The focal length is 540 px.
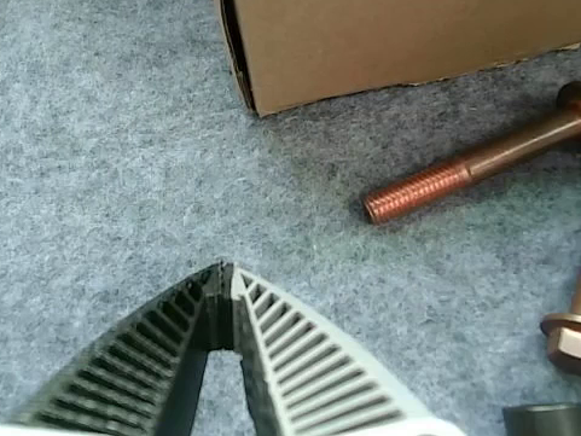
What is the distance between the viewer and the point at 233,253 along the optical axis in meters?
0.157

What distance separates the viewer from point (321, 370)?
0.092 m

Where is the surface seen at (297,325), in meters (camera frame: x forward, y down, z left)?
(0.104, 0.020, -0.001)

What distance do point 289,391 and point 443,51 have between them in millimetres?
110

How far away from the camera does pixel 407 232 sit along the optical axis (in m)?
0.158

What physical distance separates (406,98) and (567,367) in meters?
0.086

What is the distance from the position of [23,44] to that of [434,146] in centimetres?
14.5

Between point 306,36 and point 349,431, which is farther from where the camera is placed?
point 306,36

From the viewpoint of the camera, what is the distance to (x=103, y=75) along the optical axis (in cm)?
18.0

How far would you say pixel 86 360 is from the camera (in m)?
0.092

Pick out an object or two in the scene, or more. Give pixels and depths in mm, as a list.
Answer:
- cardboard box [410, 16]: 138 mm
- bolts [494, 155]: 154 mm

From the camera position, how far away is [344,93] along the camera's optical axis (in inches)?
6.62

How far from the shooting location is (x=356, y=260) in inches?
6.12

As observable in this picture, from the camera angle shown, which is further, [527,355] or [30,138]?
[30,138]

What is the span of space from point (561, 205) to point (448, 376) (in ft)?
0.190

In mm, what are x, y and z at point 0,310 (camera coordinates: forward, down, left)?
(154, 27, 84)

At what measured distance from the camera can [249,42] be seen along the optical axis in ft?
0.442

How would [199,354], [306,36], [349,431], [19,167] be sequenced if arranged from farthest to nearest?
[19,167] → [306,36] → [199,354] → [349,431]
